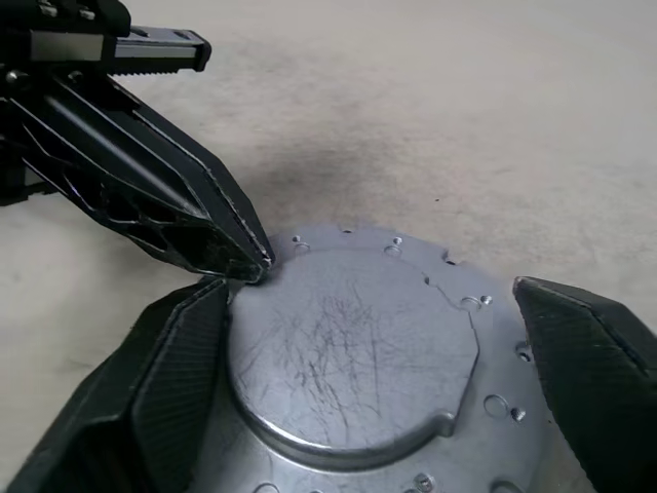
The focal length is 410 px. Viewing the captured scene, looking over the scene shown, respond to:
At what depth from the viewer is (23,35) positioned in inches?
3.54

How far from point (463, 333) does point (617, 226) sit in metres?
0.119

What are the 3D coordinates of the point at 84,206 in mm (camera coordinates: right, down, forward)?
(-62, -10, 102)

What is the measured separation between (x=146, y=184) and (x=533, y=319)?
93 millimetres

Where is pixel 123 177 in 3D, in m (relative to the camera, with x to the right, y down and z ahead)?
(-0.047, -0.016, 0.093)

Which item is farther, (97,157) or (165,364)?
(97,157)

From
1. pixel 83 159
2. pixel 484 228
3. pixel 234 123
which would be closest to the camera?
pixel 83 159

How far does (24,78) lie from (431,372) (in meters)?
0.112

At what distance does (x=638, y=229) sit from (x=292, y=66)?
9.11 inches

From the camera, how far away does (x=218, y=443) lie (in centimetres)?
7.8

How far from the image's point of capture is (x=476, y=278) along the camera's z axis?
10.5cm

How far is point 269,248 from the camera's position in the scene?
0.109m

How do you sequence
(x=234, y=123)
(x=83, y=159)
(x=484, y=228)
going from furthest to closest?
(x=234, y=123) → (x=484, y=228) → (x=83, y=159)

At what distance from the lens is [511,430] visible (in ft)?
0.250

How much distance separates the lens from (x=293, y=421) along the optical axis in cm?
7.5

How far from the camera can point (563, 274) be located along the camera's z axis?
0.474ft

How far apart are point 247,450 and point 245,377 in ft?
0.044

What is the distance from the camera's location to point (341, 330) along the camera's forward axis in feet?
0.293

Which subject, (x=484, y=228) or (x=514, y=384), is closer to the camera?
(x=514, y=384)

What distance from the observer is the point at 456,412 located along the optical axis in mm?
75

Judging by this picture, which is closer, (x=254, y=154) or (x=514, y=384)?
(x=514, y=384)

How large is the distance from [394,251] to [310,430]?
5.4cm

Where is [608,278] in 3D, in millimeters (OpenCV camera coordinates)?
(100, 11, 143)
